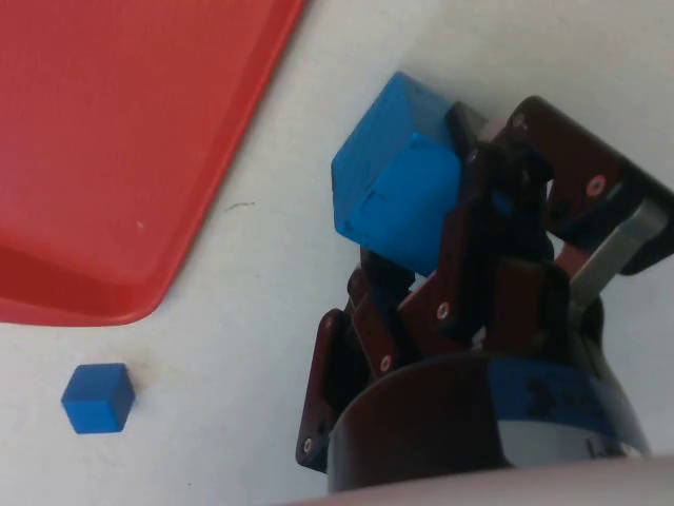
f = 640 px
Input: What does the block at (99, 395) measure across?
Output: 4.2 cm or so.
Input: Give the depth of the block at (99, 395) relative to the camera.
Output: About 36.0 cm.
